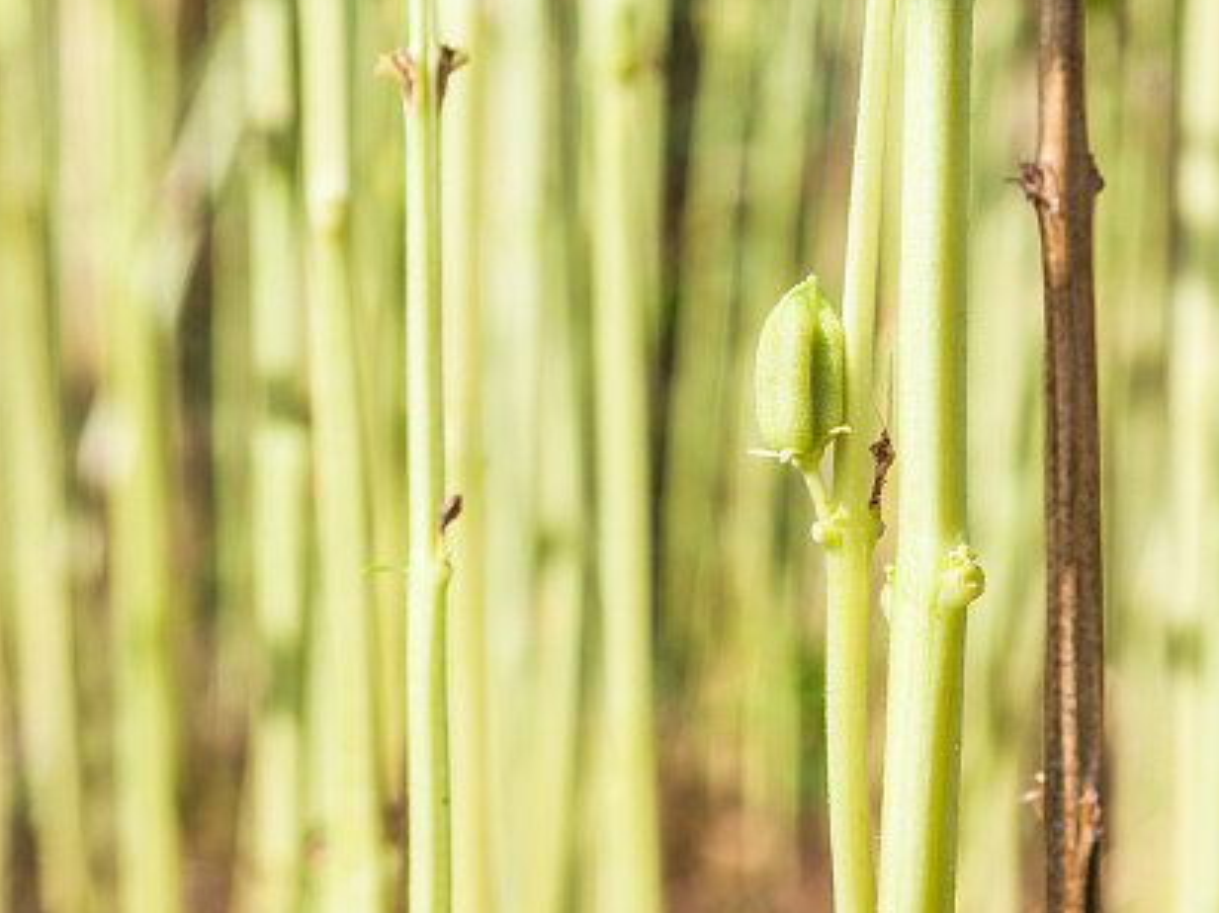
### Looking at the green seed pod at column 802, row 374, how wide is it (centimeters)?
1.1

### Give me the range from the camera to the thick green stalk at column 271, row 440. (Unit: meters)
0.567

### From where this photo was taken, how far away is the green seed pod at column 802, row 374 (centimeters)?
37.7

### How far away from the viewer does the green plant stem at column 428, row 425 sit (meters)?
0.414

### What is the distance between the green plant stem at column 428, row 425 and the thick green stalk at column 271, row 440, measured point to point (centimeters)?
15.9

